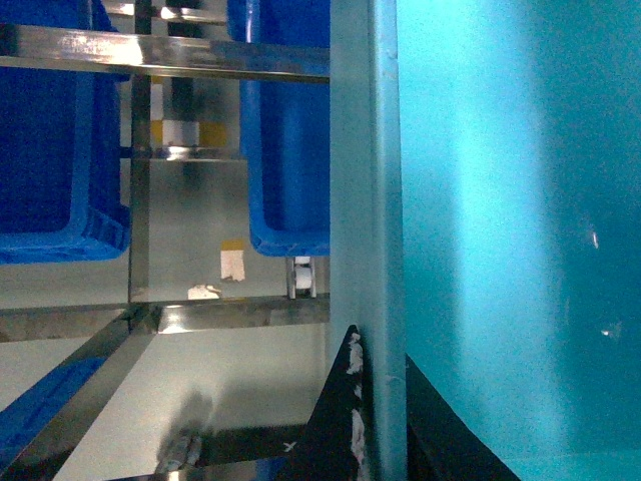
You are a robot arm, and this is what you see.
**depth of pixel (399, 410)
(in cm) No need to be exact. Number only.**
7

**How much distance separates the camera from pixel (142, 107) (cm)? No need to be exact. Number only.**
58

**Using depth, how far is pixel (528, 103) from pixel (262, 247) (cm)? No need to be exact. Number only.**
29

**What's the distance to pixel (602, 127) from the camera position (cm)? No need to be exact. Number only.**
19

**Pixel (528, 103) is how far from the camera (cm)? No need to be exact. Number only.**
19

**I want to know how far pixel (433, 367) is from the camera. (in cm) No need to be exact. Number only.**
16

